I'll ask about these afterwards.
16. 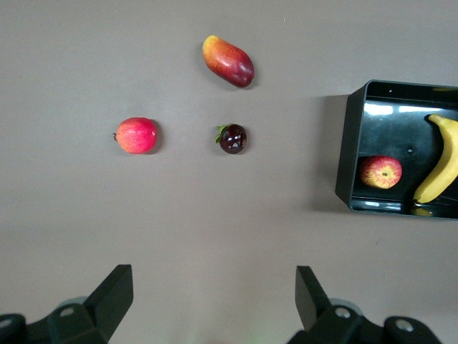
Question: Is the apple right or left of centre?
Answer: right

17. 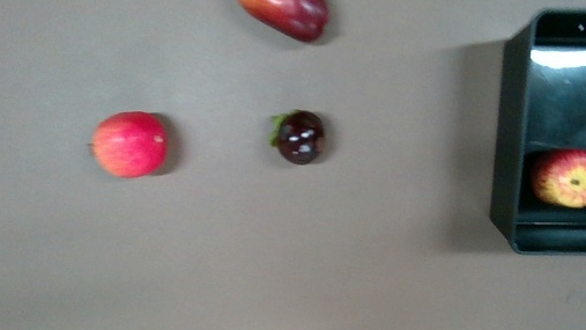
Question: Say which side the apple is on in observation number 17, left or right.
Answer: right

